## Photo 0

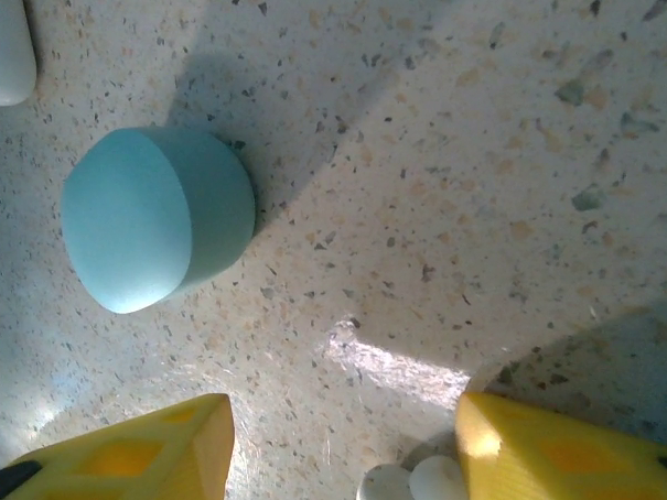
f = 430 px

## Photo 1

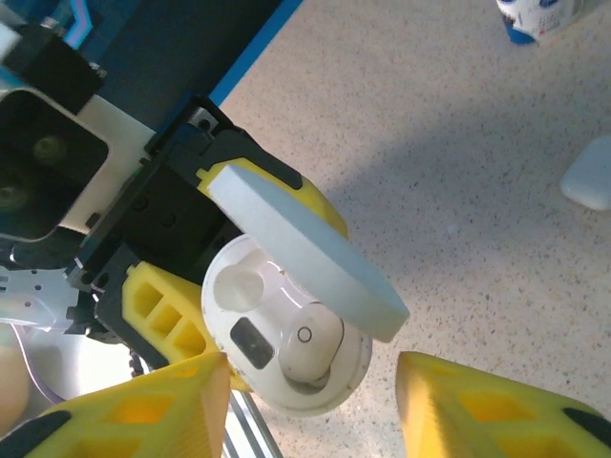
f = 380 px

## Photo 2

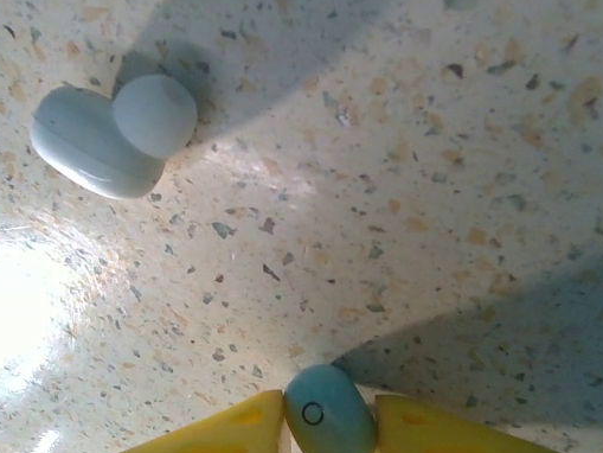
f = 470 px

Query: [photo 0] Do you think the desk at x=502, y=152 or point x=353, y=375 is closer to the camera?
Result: That would be the desk at x=502, y=152.
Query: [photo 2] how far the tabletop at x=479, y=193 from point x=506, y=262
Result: I'd say 0.012 m.
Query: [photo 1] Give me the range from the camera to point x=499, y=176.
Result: It's about 0.352 m away.
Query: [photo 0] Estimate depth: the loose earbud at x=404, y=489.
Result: It's 0.093 m away.
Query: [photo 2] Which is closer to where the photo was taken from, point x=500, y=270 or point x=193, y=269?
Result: Point x=500, y=270.
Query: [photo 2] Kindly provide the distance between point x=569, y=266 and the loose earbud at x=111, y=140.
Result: I get 0.070 m.
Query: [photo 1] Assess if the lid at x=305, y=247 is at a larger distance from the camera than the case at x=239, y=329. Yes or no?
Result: No.
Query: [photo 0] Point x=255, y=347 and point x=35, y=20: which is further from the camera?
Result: That's point x=35, y=20.
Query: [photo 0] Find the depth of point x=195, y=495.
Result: It's 0.071 m away.
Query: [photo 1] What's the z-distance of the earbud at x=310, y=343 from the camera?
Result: That's 0.099 m.
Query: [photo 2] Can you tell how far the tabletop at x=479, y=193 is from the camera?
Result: Approximately 0.066 m.
